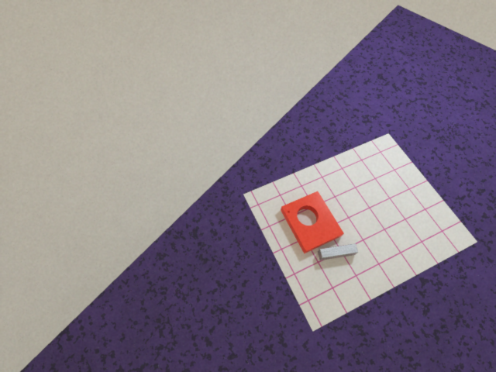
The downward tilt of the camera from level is 64 deg.
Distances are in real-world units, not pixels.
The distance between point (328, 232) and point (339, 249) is 4.4 cm.
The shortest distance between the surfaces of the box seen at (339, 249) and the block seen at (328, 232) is 0.8 cm.
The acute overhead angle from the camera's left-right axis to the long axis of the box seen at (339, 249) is 9 deg.
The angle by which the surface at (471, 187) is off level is 0 deg.
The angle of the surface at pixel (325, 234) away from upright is 90 deg.
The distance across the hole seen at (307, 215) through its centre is 4.8 cm.
